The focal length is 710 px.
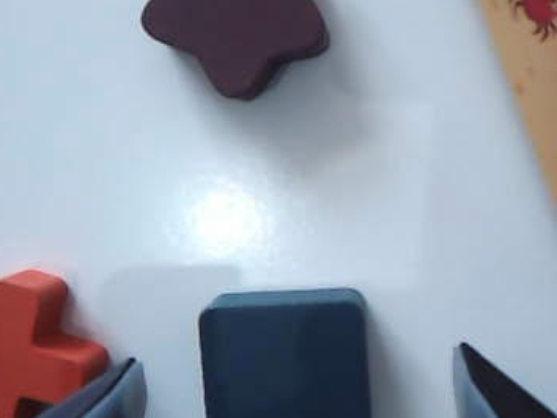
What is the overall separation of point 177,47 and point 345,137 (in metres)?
0.04

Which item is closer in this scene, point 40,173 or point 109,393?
point 109,393

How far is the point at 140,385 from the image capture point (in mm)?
137

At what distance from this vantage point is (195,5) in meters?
0.14

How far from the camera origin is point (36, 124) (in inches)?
6.16

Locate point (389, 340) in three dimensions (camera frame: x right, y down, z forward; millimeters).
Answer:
(23, 27, 145)

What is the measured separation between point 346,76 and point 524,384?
7.1cm

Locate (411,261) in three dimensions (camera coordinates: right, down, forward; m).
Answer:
(0.027, 0.011, 0.142)

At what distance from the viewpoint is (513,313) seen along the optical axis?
13.8 cm

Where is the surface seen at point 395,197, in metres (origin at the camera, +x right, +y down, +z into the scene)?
(0.023, -0.002, 0.141)

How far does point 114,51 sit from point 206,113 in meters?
0.02

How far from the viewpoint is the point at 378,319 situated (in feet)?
0.47

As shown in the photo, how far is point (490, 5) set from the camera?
0.427 ft

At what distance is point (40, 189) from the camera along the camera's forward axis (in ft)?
0.52

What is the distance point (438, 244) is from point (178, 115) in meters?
0.06

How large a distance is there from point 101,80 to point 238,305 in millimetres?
55

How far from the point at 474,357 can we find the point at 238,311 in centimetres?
4.6

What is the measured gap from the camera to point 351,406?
13.7 centimetres

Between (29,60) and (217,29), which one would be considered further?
(29,60)

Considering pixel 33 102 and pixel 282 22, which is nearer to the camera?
pixel 282 22

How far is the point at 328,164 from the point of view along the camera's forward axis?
14.4 centimetres
